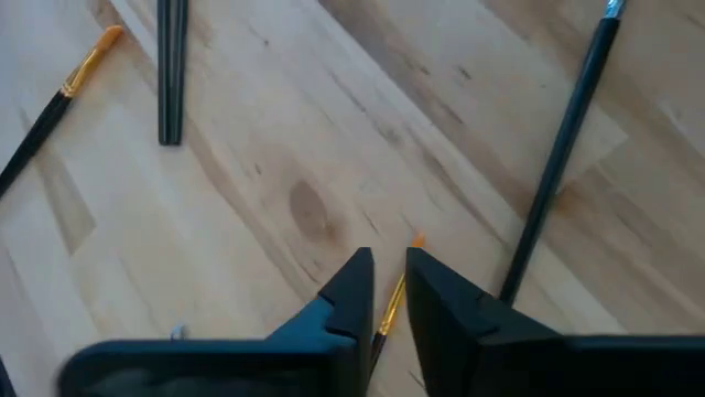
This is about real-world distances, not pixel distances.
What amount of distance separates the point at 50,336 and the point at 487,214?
0.27m

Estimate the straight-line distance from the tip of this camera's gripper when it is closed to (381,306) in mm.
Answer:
45

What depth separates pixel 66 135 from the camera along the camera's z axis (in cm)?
22.5

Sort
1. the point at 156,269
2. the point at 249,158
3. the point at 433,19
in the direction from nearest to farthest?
the point at 433,19 → the point at 249,158 → the point at 156,269

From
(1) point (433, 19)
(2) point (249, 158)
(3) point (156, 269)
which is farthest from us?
(3) point (156, 269)

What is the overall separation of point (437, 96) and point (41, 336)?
283mm

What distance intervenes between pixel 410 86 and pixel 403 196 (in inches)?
1.76

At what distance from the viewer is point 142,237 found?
0.648ft

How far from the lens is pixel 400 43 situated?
146mm

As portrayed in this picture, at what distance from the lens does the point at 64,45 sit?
228 mm

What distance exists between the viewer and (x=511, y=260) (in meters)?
0.13

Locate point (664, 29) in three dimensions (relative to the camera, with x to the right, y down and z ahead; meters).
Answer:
(0.098, -0.054, 0.114)

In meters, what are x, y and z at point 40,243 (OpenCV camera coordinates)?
(-0.209, 0.029, 0.231)

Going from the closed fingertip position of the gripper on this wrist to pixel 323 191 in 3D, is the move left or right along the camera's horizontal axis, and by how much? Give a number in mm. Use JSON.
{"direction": "left", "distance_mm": 27}

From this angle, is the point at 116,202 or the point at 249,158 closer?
the point at 249,158

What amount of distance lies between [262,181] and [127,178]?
9.4 cm

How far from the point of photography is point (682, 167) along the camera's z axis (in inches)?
4.40

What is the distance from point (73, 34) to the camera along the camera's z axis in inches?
8.86

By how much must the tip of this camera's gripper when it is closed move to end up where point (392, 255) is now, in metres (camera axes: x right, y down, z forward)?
(0.003, 0.005, 0.036)

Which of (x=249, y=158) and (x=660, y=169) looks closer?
(x=660, y=169)

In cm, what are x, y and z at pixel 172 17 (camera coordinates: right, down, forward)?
(-10.2, -9.9, 19.3)

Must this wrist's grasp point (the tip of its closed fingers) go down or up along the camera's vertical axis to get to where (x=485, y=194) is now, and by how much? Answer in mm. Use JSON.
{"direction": "up", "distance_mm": 20}

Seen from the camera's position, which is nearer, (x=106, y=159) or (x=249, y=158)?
(x=249, y=158)

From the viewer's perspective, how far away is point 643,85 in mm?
116

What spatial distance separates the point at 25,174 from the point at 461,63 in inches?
11.27

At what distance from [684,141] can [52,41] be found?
339mm

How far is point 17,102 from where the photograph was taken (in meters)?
0.24
